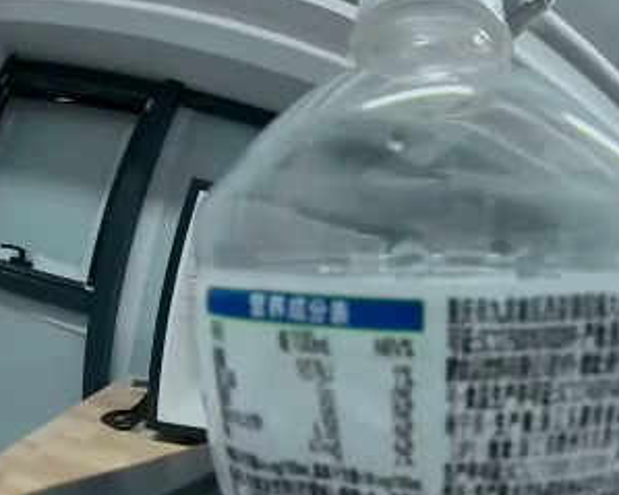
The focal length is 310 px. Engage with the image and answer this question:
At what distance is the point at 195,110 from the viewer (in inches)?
52.48

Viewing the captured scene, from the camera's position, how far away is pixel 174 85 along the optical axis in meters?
1.244

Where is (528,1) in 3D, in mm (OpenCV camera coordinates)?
(565, -741, 613)

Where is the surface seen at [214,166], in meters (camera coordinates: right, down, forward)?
(-0.397, -0.326, 1.314)

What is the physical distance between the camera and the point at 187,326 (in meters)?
0.633

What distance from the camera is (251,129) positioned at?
1364mm

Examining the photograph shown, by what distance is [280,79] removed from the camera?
3.565 feet

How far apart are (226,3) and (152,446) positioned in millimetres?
1340

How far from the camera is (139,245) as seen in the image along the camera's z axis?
1.216 meters

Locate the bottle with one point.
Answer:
[446,450]

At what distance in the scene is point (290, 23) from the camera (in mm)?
1073

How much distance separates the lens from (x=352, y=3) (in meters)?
0.875
